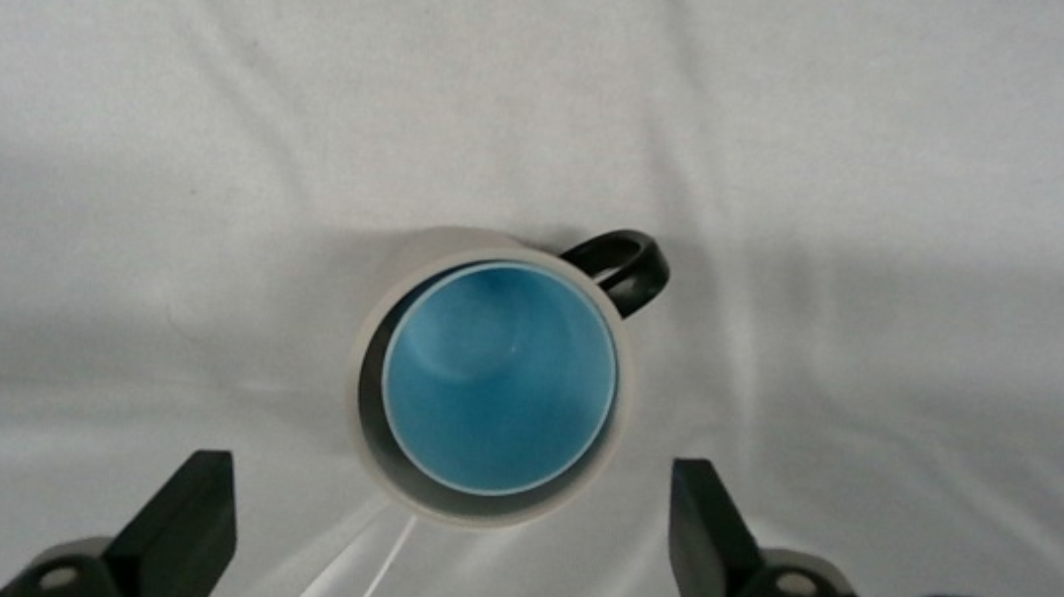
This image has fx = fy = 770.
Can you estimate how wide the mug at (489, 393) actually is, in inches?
Around 3.4 inches, I'd say.
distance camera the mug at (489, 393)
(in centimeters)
31.1 centimeters.
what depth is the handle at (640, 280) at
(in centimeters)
I'd say 26.3 centimeters.
